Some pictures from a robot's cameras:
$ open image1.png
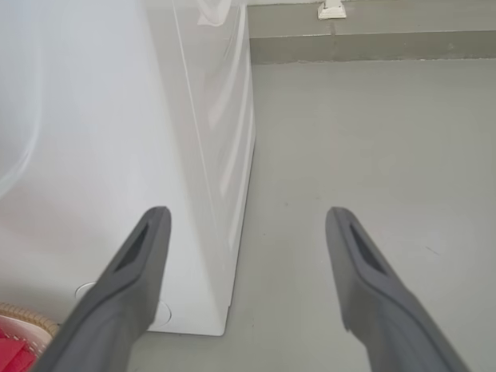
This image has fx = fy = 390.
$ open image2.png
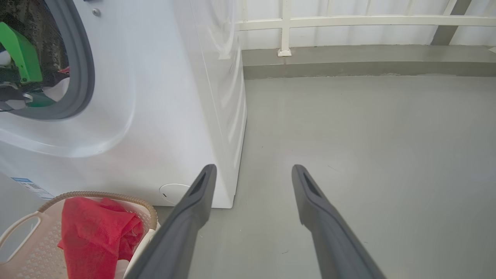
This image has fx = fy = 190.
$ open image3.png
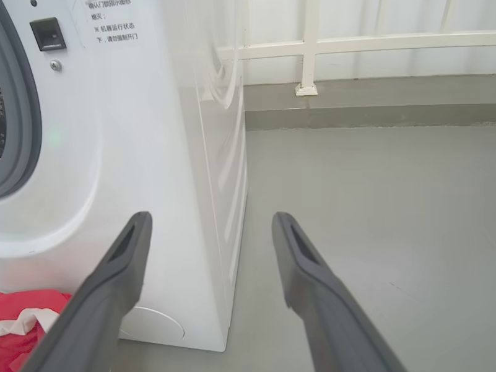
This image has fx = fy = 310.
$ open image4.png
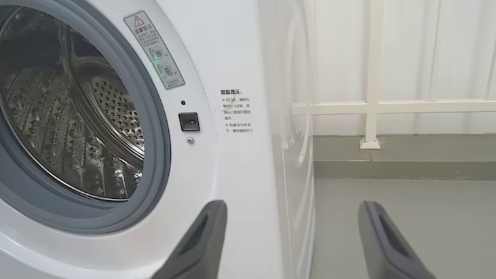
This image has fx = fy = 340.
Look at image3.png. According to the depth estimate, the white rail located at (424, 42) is 106.7cm from the camera.
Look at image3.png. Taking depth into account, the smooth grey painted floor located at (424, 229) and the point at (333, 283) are 71.6cm apart.
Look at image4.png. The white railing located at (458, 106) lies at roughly 116.0cm from the camera.
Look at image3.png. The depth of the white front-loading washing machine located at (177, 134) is 23.5cm.
